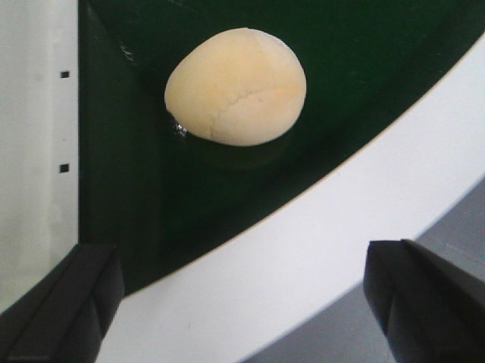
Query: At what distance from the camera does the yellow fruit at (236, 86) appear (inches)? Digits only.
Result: 8.7
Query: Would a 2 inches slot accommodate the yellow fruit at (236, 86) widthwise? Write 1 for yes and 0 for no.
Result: 0
